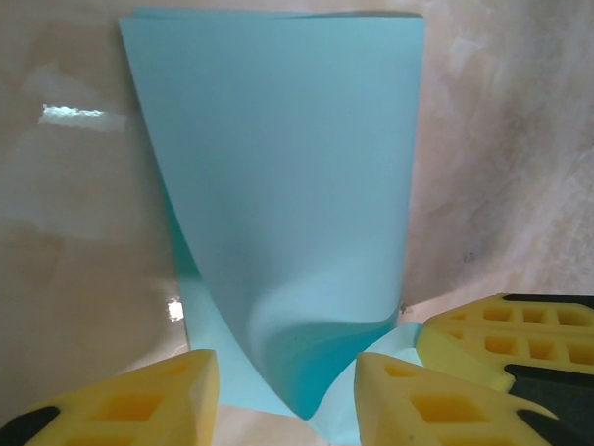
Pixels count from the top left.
**Camera-to-point [423, 51] range? Round it. Tell me briefly.**
Close to 13 cm.

**What's the depth to point [507, 208]? Round it. Tell me briefly.**
About 22 cm.

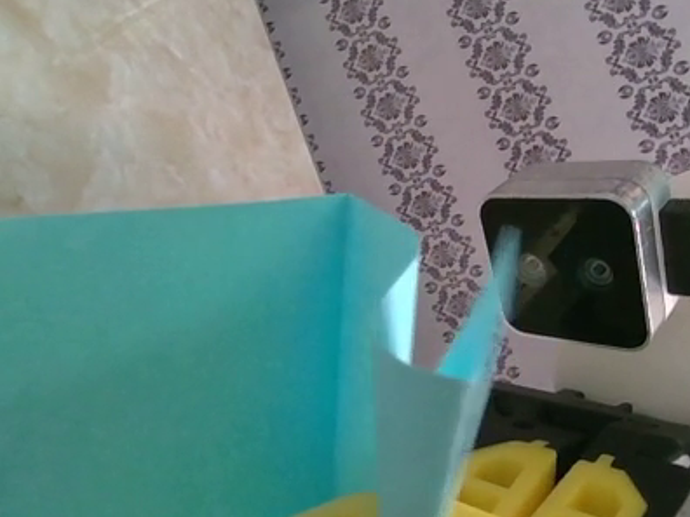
**Camera-to-point [323, 65] range? Round it. Tell me briefly.**
Close to 81 cm.

**What's the depth to point [138, 46]? Round it. Tell me briefly.**
About 51 cm.

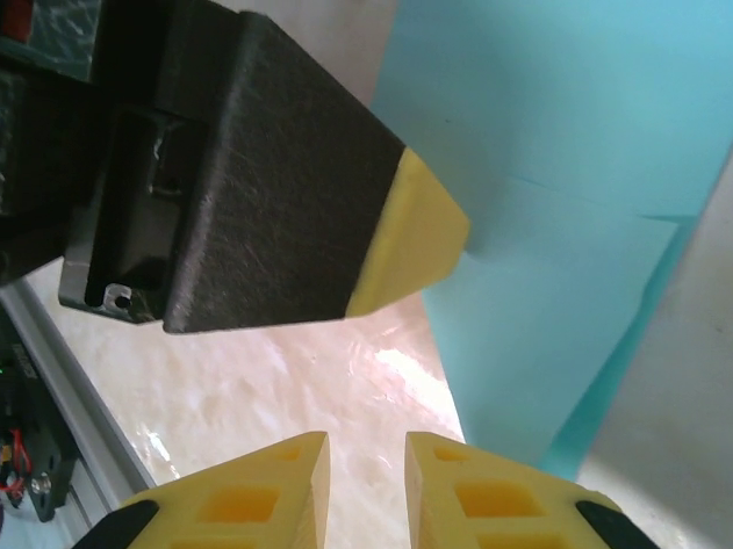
**Camera-to-point [316, 421] range? Round it. Tell me briefly.**
Close to 16 cm.

**What's the depth to point [616, 324]? Round it. Tell me briefly.**
About 11 cm.

